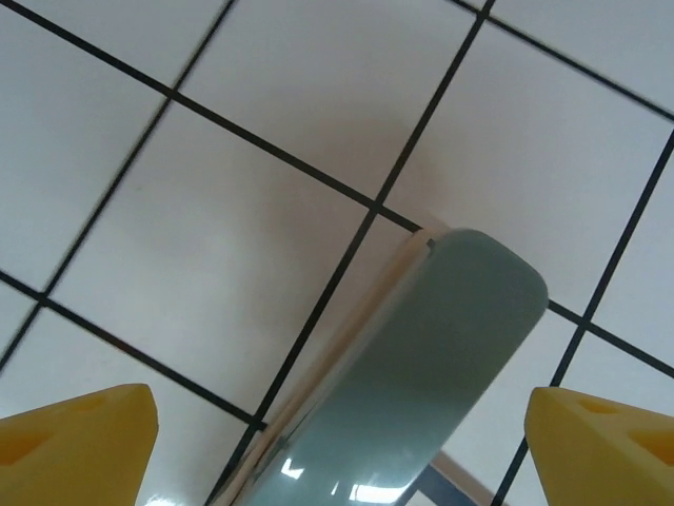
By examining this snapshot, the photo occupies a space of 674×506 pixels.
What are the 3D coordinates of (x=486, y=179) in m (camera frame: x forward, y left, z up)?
(0.177, -0.064, 0.032)

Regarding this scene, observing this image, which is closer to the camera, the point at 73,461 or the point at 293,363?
the point at 73,461

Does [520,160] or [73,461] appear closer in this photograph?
[73,461]

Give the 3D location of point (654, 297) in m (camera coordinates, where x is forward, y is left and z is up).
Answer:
(0.174, -0.135, -0.018)

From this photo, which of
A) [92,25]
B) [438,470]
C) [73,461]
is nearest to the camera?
[73,461]

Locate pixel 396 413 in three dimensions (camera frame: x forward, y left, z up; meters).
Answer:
(0.108, -0.016, -0.041)

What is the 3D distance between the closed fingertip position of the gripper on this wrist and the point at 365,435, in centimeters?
2.0

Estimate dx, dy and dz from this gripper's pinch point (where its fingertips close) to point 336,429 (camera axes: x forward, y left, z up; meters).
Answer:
(0.014, 0.001, -0.011)

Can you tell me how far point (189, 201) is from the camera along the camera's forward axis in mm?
174

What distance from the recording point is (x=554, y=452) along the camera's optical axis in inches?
3.29

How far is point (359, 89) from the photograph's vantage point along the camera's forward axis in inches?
7.09

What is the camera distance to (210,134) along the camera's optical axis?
17.7 centimetres

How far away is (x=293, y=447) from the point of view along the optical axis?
108mm

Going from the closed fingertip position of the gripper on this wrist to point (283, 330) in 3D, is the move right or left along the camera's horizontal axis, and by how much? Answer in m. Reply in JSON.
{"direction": "left", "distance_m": 0.022}

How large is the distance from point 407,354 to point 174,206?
117mm

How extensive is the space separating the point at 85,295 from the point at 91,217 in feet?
0.106

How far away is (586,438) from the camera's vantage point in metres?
0.074

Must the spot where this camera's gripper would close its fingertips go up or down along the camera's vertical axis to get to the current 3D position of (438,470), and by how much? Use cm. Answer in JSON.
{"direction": "down", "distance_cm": 4.9}

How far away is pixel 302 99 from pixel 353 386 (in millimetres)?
125

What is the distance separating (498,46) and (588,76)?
0.042m

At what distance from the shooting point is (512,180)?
0.583 ft

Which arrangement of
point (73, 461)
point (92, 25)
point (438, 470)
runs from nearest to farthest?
point (73, 461)
point (438, 470)
point (92, 25)

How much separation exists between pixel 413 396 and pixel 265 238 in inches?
3.64

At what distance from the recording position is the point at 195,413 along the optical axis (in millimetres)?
166

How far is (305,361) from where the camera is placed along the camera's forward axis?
0.168m

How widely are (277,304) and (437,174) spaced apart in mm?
87

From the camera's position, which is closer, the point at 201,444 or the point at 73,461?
the point at 73,461
